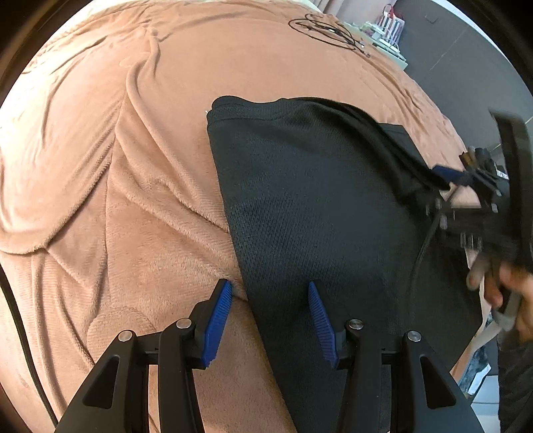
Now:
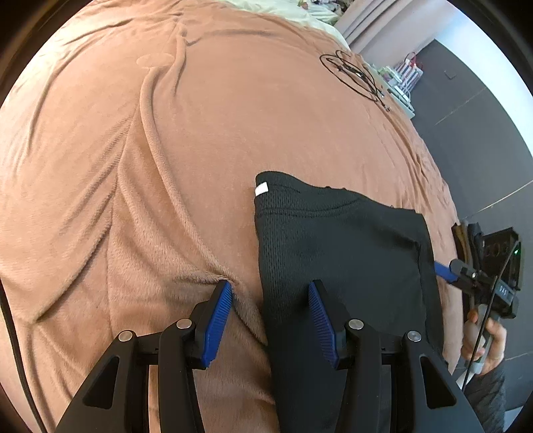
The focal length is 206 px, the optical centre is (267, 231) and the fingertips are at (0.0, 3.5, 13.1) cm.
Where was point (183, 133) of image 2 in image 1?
[163, 96]
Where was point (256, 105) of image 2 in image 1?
[225, 66]
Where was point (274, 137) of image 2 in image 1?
[246, 86]
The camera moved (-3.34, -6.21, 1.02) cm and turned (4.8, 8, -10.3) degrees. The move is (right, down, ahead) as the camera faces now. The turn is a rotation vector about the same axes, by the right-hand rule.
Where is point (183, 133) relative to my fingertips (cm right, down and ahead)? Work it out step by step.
Same point in image 1: (163, 96)
Lens distortion: too large to triangulate
Depth ≈ 13.9 cm
Right of the camera ≈ -6.6 cm
Down from the camera ≈ -7.7 cm
From the fingertips = (right, down, depth) - fingertips = (-6.6, -7.7, 13.9) - (0.0, 3.5, 13.1) = (-6.6, -11.2, 0.8) cm
Between the fingers? no
